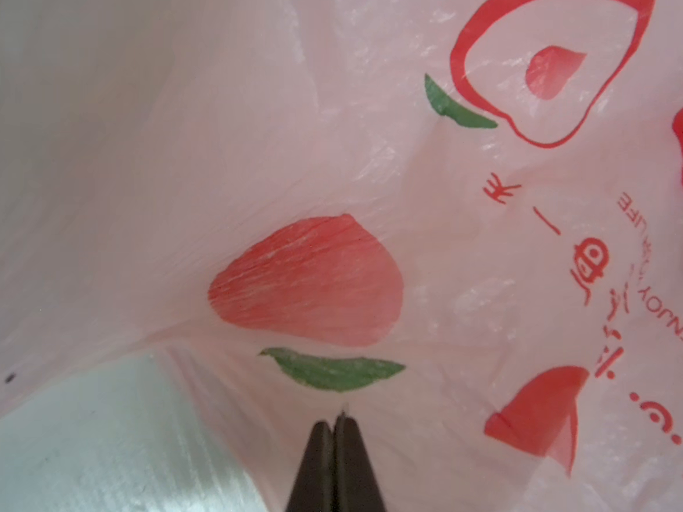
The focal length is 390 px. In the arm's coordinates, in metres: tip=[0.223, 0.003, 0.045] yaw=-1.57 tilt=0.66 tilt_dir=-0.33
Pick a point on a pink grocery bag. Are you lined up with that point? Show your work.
Pink grocery bag: pixel (435, 152)
Going straight down, the gripper lands at: (308, 406)
Offset right in the image ≈ 0.038 m
Offset up in the image ≈ 0.075 m
Image right, in the arm's axes = (cos(yaw), sin(yaw)) = (cos(-1.57), sin(-1.57)) = (0.001, -1.000)
Image up, in the arm's axes = (-sin(yaw), cos(yaw)) = (1.000, 0.001)
Move = offset right · image right + offset up · image up = 0.038 · (0.001, -1.000) + 0.075 · (1.000, 0.001) = (0.075, -0.038) m
Target = tip + move = (0.223, 0.003) + (0.075, -0.038) = (0.298, -0.035) m
Length of the move = √(0.075² + (-0.038)²) = 0.084 m
Lined up (within 0.02 m)? 0.084 ≥ 0.02, so no
